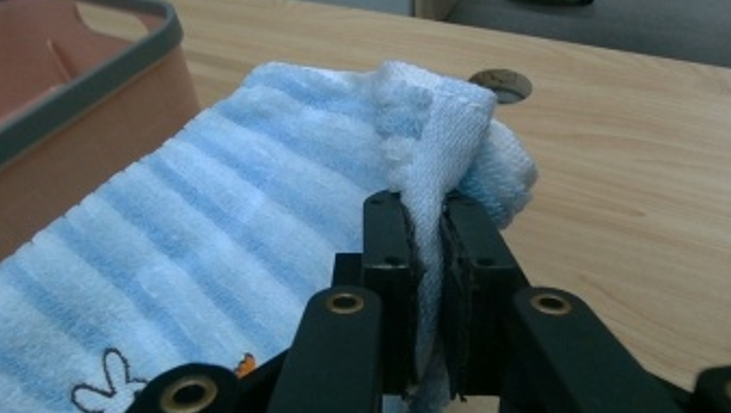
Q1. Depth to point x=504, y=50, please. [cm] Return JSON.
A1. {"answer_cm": 39.2}

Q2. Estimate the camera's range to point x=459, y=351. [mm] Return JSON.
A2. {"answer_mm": 82}

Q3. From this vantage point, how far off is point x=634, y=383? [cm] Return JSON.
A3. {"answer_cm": 5.2}

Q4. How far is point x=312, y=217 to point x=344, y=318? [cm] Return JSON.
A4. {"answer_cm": 9.4}

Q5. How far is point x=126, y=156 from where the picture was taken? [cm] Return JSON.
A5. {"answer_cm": 29.0}

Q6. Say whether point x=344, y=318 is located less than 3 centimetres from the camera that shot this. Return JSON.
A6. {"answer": false}

